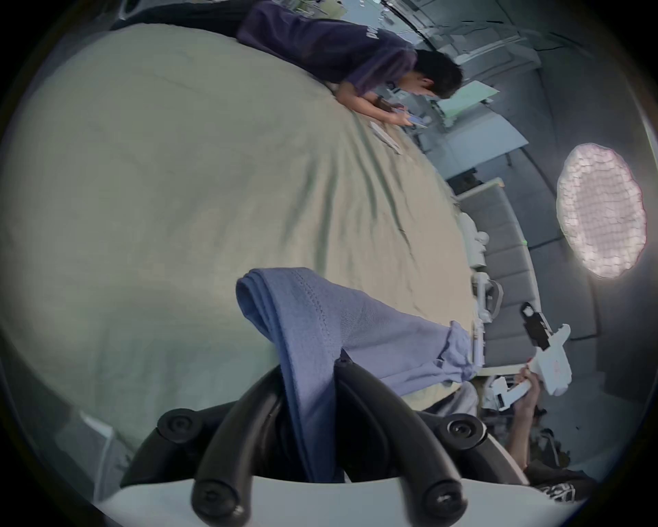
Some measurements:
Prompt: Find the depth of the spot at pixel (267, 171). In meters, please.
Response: 0.196 meters.

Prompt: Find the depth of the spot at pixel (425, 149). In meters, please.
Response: 2.999 meters.

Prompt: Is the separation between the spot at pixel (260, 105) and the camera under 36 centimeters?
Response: Yes.

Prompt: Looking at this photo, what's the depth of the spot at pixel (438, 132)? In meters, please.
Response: 2.826 meters.

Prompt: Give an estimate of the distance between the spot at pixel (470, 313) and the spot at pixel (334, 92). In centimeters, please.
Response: 92.3 centimeters.

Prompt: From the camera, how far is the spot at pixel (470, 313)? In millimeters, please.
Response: 625 millimeters.

